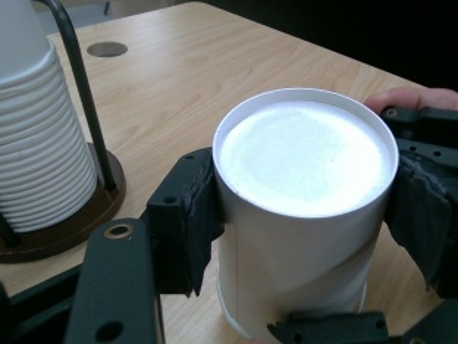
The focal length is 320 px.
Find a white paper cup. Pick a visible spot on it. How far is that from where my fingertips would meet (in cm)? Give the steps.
Where the fingertips would meet: at (297, 188), depth: about 11.4 cm
White paper cup: at (306, 149), depth: about 9.8 cm
Ahead = object depth - fingertip depth = 9.8 - 11.4 = -1.6 cm
Right of the fingertips: about 0.1 cm
Down from the fingertips: about -1.3 cm
Distance = sqrt(ahead^2 + right^2 + down^2) = sqrt((-1.6)^2 + 0.1^2 + (-1.3)^2) = 2.1 cm
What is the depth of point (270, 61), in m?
0.451
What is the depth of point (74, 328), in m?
0.046
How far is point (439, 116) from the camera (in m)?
0.148
